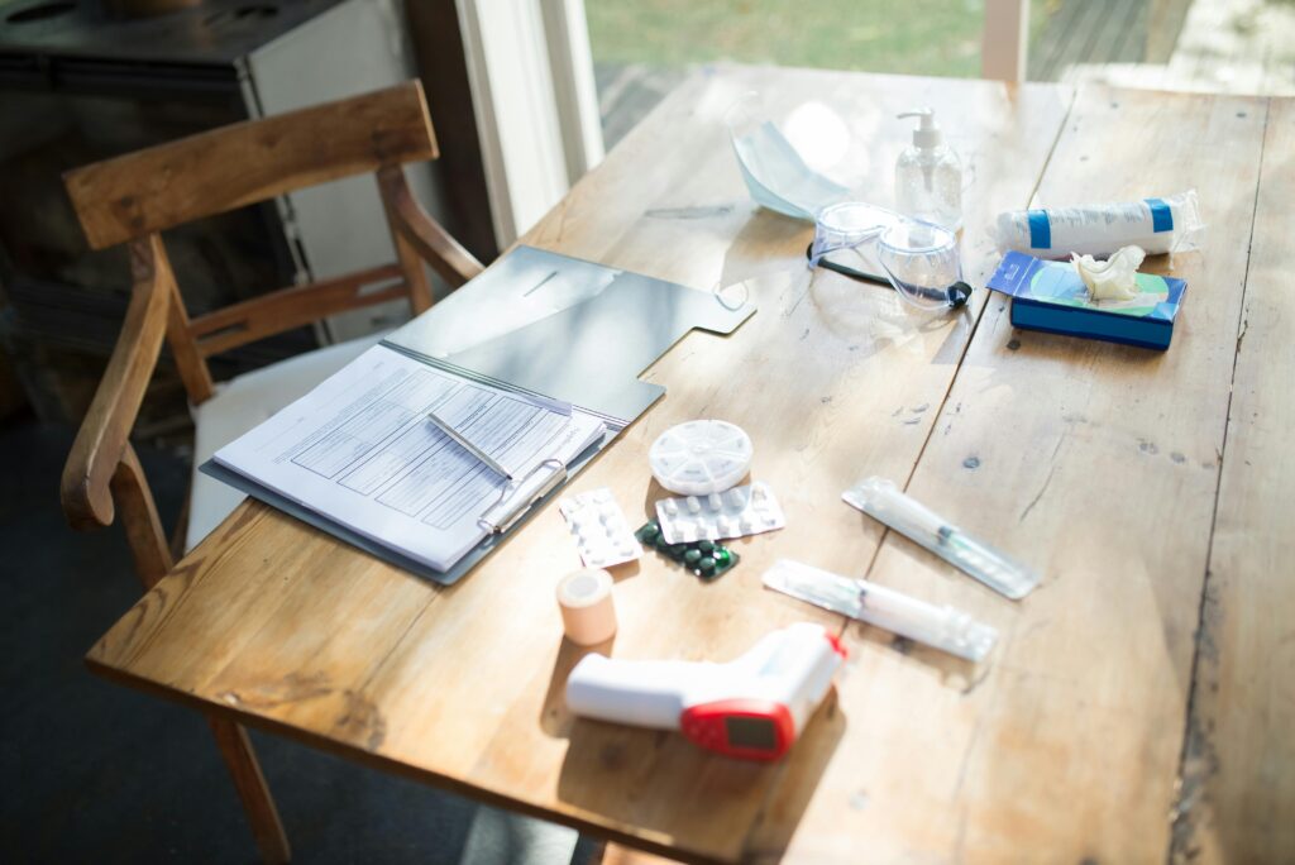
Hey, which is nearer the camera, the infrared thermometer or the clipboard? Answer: the infrared thermometer
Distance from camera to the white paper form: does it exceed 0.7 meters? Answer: yes
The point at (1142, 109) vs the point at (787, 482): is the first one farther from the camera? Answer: yes
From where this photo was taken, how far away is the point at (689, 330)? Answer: approx. 1.59 meters
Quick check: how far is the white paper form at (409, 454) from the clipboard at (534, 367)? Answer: approx. 0.15 meters
